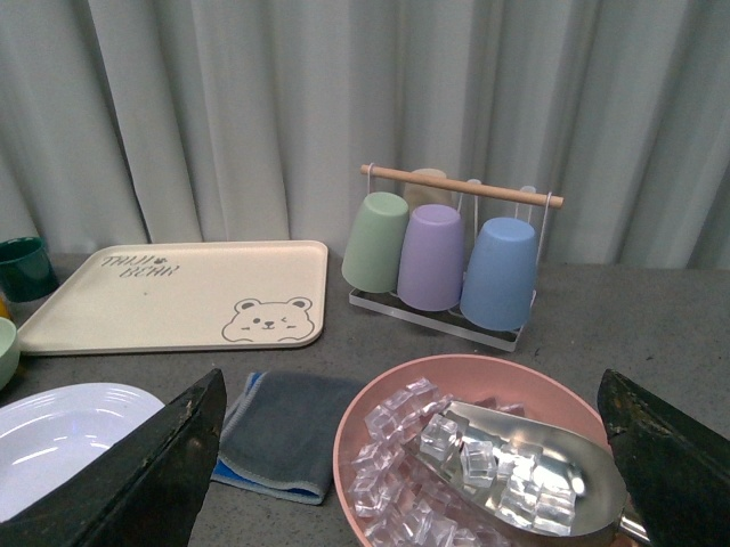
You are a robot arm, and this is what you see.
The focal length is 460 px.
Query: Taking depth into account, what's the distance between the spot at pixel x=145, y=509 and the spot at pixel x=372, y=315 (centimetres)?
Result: 54.6 cm
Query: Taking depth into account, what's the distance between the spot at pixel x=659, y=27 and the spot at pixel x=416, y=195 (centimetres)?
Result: 36.8 cm
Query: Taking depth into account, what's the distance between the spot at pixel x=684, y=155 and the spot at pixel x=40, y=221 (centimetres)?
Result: 102.0 cm
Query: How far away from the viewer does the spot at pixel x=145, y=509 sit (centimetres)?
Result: 7.0 cm
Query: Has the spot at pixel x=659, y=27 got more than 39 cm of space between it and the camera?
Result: yes
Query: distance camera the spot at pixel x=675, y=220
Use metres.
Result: 0.690 m
